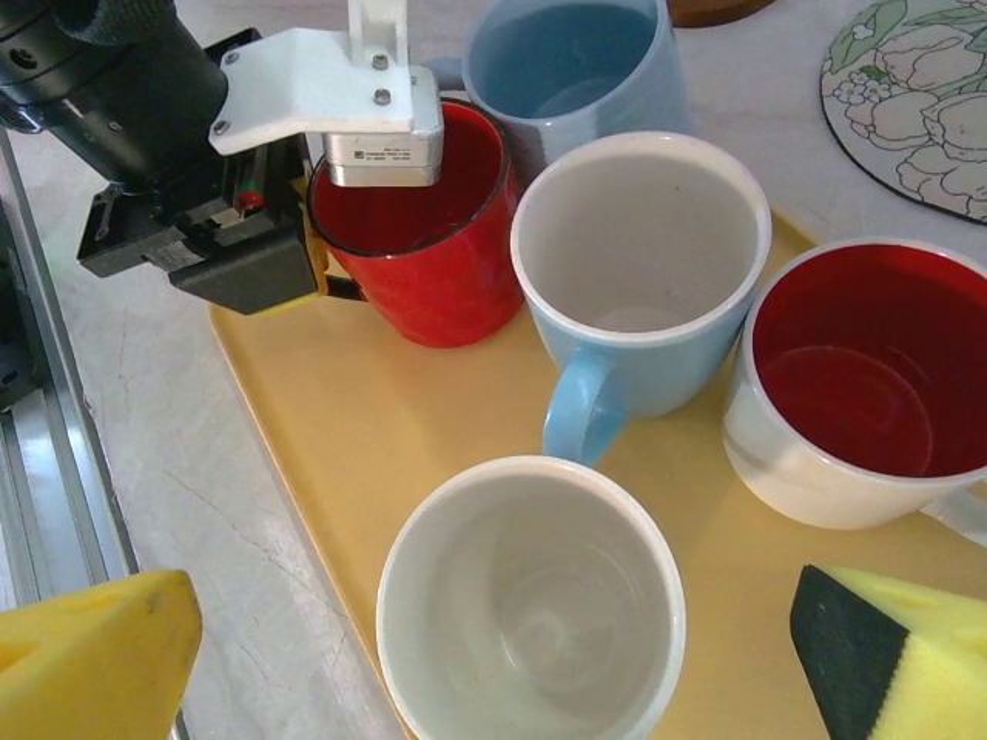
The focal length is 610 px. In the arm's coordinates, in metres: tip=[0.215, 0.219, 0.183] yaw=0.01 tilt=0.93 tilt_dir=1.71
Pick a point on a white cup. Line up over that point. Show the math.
White cup: pixel (532, 602)
Spot straight below the gripper: (567, 645)
Error right in the picture ≈ -0.013 m
Error up in the picture ≈ 0.017 m
Picture right, in the arm's axes = (cos(yaw), sin(yaw)) = (cos(0.01), sin(0.01)) = (1.000, 0.010)
Picture up, in the arm's axes = (-sin(yaw), cos(yaw)) = (-0.010, 1.000)
Move = error right × picture right + error up × picture up = -0.013 × (1.000, 0.010) + 0.017 × (-0.010, 1.000) = (-0.013, 0.017) m
New position = tip + move = (0.215, 0.219) + (-0.013, 0.017) = (0.202, 0.236) m
Length of the move = √((-0.013)² + 0.017²) = 0.021 m
Lined up to begin with (within 0.02 m)? 0.021 ≥ 0.02, so no
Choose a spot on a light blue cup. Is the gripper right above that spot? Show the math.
Light blue cup: pixel (642, 232)
Spot straight below the gripper: (567, 645)
Error right in the picture ≈ 0.045 m
Error up in the picture ≈ 0.153 m
Picture right, in the arm's axes = (cos(yaw), sin(yaw)) = (cos(0.01), sin(0.01)) = (1.000, 0.010)
Picture up, in the arm's axes = (-sin(yaw), cos(yaw)) = (-0.010, 1.000)
Move = error right × picture right + error up × picture up = 0.045 × (1.000, 0.010) + 0.153 × (-0.010, 1.000) = (0.043, 0.153) m
New position = tip + move = (0.215, 0.219) + (0.043, 0.153) = (0.258, 0.372) m
Length of the move = √(0.043² + 0.153²) = 0.159 m
Lined up (within 0.02 m)? 0.159 ≥ 0.02, so no
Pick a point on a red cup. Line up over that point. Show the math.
Red cup: pixel (423, 250)
Spot straight below the gripper: (567, 645)
Error right in the picture ≈ -0.041 m
Error up in the picture ≈ 0.136 m
Picture right, in the arm's axes = (cos(yaw), sin(yaw)) = (cos(0.01), sin(0.01)) = (1.000, 0.010)
Picture up, in the arm's axes = (-sin(yaw), cos(yaw)) = (-0.010, 1.000)
Move = error right × picture right + error up × picture up = -0.041 × (1.000, 0.010) + 0.136 × (-0.010, 1.000) = (-0.042, 0.136) m
New position = tip + move = (0.215, 0.219) + (-0.042, 0.136) = (0.173, 0.355) m
Length of the move = √((-0.042)² + 0.136²) = 0.142 m
Lined up to begin with (within 0.02 m)? 0.142 ≥ 0.02, so no
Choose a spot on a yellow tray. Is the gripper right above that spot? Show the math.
Yellow tray: pixel (367, 417)
Spot straight below the gripper: (567, 645)
Error right in the picture ≈ -0.094 m
Error up in the picture ≈ 0.108 m
Picture right, in the arm's axes = (cos(yaw), sin(yaw)) = (cos(0.01), sin(0.01)) = (1.000, 0.010)
Picture up, in the arm's axes = (-sin(yaw), cos(yaw)) = (-0.010, 1.000)
Move = error right × picture right + error up × picture up = -0.094 × (1.000, 0.010) + 0.108 × (-0.010, 1.000) = (-0.095, 0.107) m
New position = tip + move = (0.215, 0.219) + (-0.095, 0.107) = (0.120, 0.326) m
Length of the move = √((-0.095)² + 0.107²) = 0.143 m
Lined up (within 0.02 m)? 0.143 ≥ 0.02, so no
